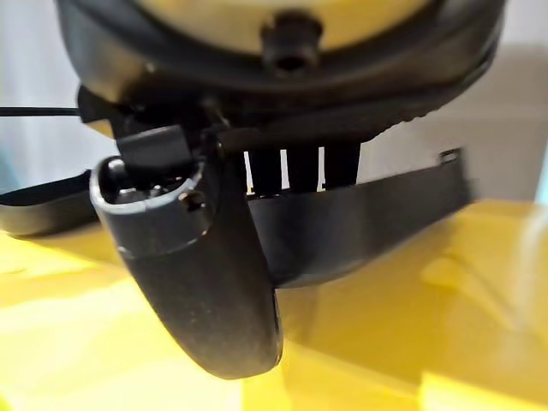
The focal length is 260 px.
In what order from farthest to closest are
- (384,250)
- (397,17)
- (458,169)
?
(458,169) > (384,250) > (397,17)

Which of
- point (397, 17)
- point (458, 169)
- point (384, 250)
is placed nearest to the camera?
point (397, 17)

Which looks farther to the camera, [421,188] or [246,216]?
[421,188]

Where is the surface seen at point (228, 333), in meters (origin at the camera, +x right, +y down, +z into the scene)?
(-0.012, 0.033, 0.070)

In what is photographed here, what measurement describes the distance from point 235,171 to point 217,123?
0.039ft

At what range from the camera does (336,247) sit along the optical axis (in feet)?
0.280

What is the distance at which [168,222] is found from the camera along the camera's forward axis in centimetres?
5.4

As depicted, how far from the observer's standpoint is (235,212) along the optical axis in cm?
6.4

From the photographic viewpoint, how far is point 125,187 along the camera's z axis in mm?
60

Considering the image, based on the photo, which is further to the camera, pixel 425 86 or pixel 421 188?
pixel 421 188

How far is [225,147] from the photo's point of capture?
0.066m

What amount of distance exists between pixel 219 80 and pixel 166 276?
0.044 metres

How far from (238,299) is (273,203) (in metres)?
0.033

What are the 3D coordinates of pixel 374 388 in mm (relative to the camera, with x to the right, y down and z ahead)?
(47, 81, 120)

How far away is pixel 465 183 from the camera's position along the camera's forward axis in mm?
147

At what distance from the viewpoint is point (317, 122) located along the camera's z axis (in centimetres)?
6.5

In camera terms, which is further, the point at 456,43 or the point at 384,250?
the point at 384,250

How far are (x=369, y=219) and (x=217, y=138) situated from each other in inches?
2.29

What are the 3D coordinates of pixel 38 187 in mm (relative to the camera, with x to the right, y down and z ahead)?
(-355, -38, 386)

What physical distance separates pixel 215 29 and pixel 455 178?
14.2 cm

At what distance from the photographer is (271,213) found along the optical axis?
0.085 m

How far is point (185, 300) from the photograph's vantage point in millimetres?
63

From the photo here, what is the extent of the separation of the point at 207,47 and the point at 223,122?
1.7 centimetres
